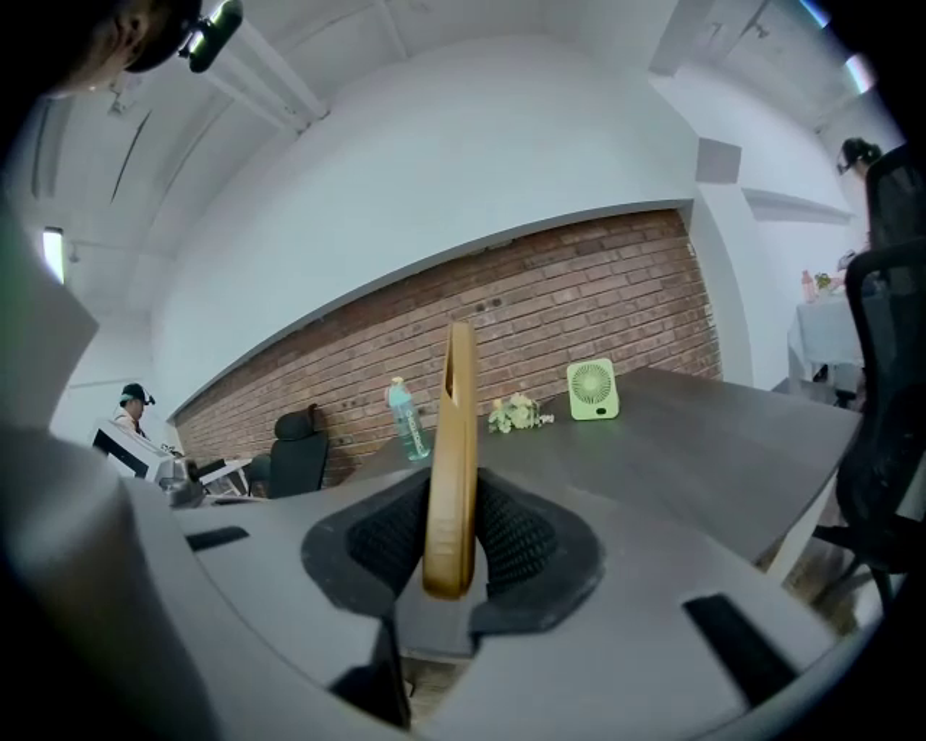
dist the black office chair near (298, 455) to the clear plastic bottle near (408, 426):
71.4 centimetres
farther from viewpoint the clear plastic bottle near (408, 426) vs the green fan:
The clear plastic bottle
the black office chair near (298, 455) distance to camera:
88.5 centimetres
